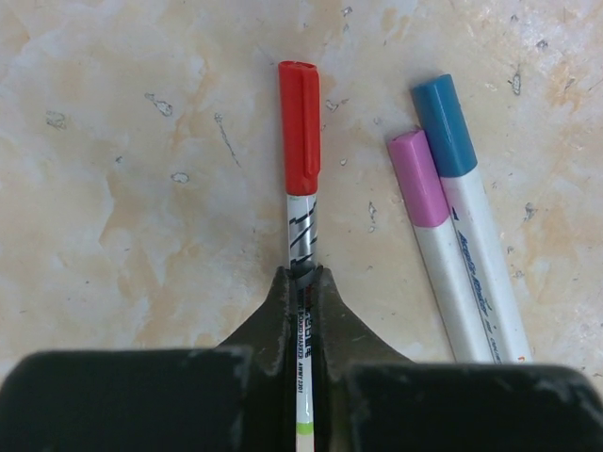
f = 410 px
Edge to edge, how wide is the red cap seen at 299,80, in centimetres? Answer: 1.1 centimetres
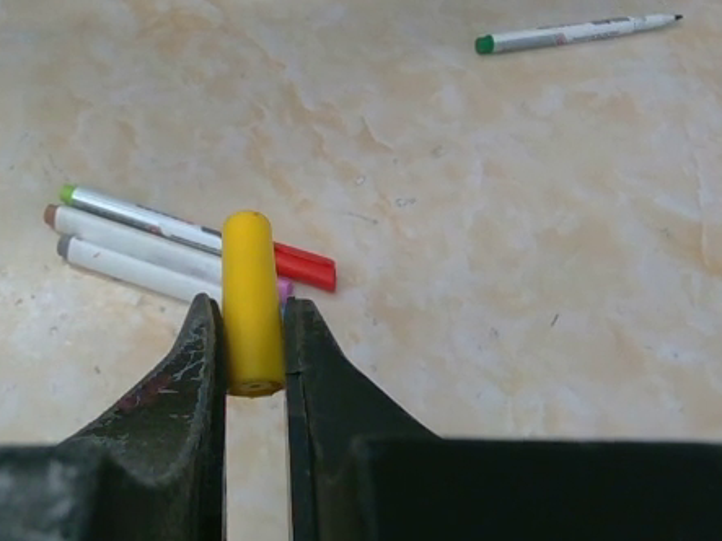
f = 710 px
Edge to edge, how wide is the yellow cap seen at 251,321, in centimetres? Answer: 1.1 centimetres
